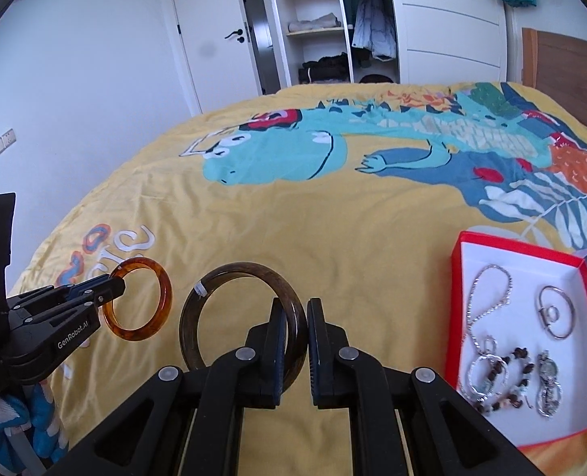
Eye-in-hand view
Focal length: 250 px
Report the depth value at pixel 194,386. Looks like 64 mm.
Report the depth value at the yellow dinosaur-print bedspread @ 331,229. Looks like 305 mm.
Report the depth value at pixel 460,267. Looks like 190 mm.
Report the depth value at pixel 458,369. Looks like 130 mm.
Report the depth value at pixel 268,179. Looks like 418 mm.
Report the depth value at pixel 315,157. Looks like 453 mm.
